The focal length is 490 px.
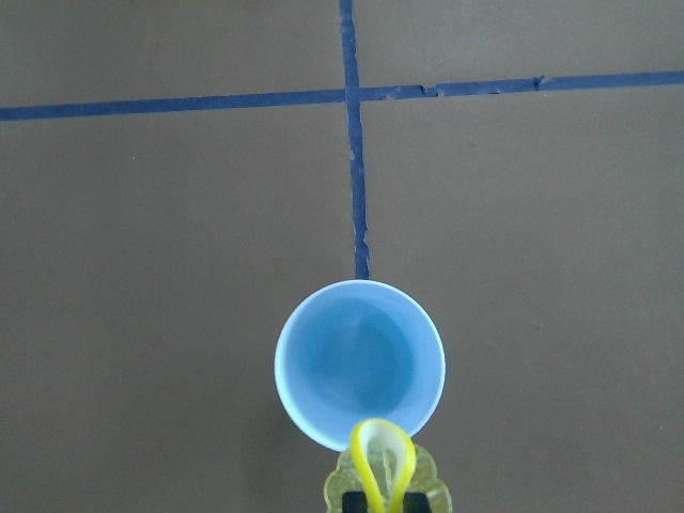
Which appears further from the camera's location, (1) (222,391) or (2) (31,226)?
(2) (31,226)

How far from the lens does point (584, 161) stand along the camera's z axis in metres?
0.328

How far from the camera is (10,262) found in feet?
1.051

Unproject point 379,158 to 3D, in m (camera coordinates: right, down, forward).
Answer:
(0.024, -0.064, 0.331)

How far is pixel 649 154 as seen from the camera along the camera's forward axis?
1.078 ft

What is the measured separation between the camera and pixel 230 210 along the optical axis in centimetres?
32.5

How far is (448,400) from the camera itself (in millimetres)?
299

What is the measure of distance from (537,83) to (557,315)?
0.158 m

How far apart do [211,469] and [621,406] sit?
249 millimetres

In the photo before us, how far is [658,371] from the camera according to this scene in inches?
11.84

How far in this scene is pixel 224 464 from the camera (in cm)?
29.3

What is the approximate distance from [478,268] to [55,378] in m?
0.273

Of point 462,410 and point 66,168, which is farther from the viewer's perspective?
point 66,168

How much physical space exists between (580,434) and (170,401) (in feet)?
0.813

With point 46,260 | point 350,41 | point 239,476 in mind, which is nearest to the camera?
point 239,476

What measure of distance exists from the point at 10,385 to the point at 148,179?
15.4 centimetres

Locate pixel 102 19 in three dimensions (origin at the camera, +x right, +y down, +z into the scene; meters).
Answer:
(-0.174, -0.170, 0.355)

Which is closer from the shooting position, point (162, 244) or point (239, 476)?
point (239, 476)

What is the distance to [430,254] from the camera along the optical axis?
1.042 feet

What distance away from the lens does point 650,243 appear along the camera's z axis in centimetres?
31.7

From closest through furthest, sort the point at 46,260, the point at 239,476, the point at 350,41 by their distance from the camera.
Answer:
the point at 239,476 → the point at 46,260 → the point at 350,41

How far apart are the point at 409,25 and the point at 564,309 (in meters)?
0.221

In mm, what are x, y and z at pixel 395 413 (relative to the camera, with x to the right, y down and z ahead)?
(27, 81, 252)
